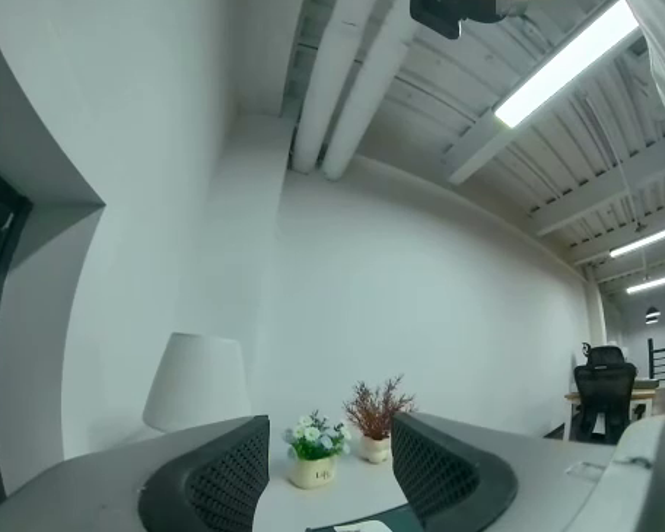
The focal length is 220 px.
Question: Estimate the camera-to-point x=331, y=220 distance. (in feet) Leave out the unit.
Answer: 4.9

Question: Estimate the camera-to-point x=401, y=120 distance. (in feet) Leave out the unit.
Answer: 5.6

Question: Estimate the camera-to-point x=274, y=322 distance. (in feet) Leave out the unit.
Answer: 3.8

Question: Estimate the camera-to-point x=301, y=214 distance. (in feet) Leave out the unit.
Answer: 4.7

